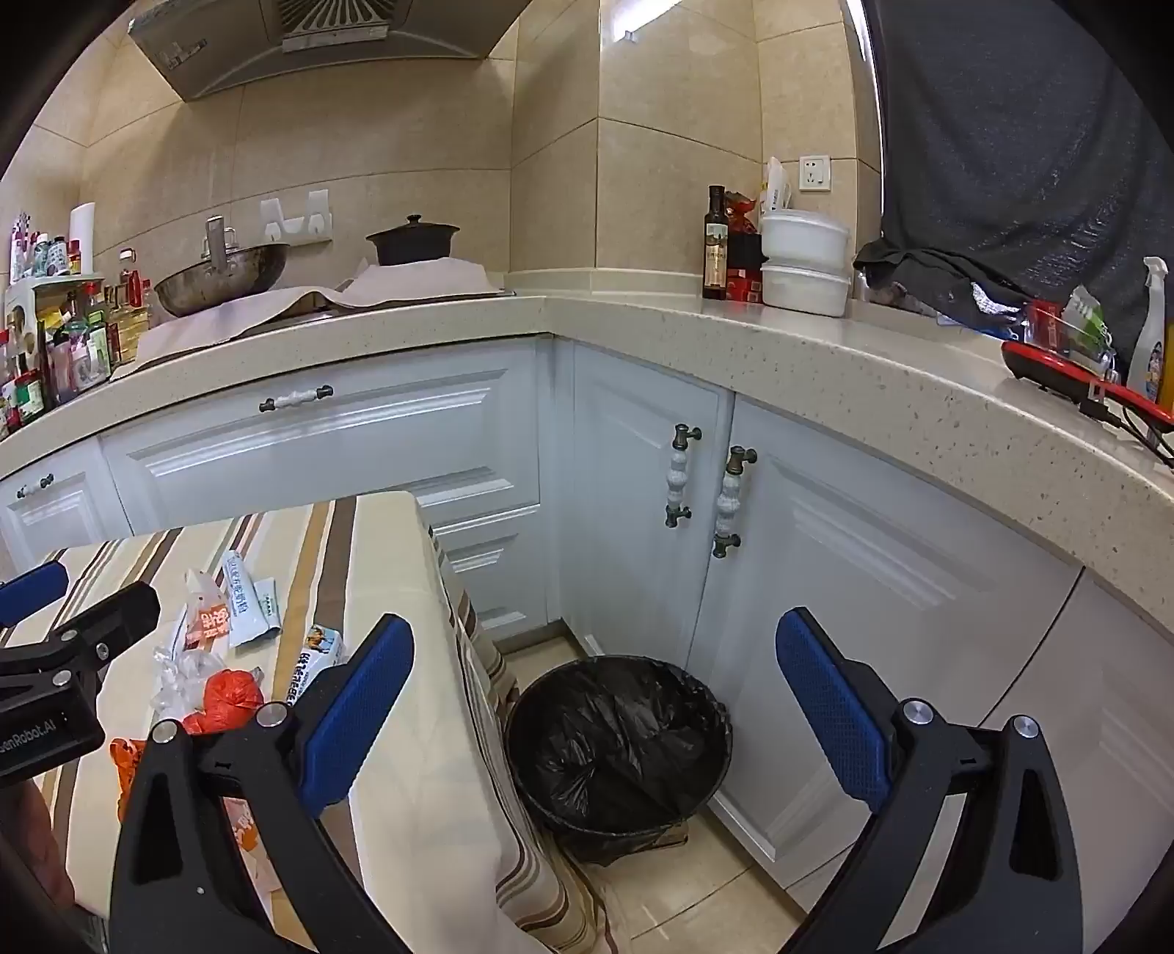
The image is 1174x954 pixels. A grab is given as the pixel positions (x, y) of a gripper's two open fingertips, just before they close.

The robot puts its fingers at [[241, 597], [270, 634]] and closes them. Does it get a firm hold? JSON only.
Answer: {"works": false, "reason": "too_narrow"}

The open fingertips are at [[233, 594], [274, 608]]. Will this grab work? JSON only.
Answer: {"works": false, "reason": "too_narrow"}

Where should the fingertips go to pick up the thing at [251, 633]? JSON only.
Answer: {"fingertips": [[225, 611], [280, 591]]}

